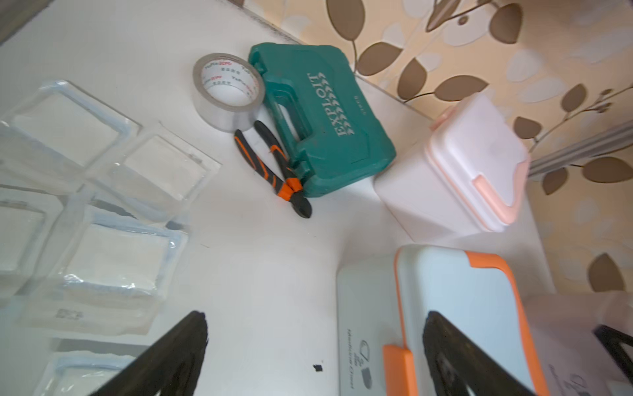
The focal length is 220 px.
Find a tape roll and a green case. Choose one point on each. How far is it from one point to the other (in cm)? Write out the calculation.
Tape roll: pixel (223, 72), depth ≈ 33.4 cm
Green case: pixel (341, 149), depth ≈ 34.1 cm
Gap in the image plane ≈ 21.0 cm
Depth gap = 34.1 - 33.4 = 0.7 cm
Straight-line distance = √(gap in the image plane² + depth gap²) = √(21.0² + 0.7²) = 21.0 cm
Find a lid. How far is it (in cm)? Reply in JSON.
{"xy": [478, 153], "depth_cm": 31.1}
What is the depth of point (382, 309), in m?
0.228
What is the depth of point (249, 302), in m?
0.267
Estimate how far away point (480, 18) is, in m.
0.429
